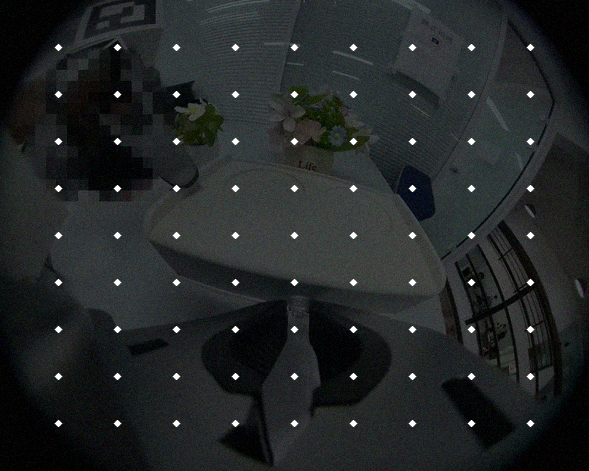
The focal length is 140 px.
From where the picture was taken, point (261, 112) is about 63.0 cm away.
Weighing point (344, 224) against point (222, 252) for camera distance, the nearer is point (222, 252).
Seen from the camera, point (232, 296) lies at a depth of 11.9 cm.
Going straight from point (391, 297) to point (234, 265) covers 13.3 cm.
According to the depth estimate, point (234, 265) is 8.6 cm from the camera.
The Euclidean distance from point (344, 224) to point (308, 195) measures 4.7 cm.
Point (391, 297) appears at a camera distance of 10.5 cm.
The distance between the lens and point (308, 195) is 13.7 cm.
